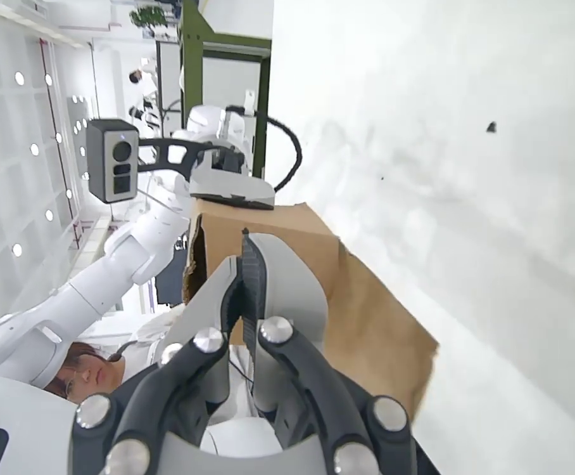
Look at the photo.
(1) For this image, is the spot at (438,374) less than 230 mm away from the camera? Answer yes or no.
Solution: no
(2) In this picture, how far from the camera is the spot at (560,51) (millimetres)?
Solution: 184 mm
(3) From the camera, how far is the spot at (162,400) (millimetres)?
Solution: 63 mm
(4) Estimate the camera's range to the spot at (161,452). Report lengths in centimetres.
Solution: 5.4 cm
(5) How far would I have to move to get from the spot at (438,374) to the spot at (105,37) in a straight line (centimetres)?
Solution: 722.5 cm
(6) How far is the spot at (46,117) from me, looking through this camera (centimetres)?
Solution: 527.4 cm
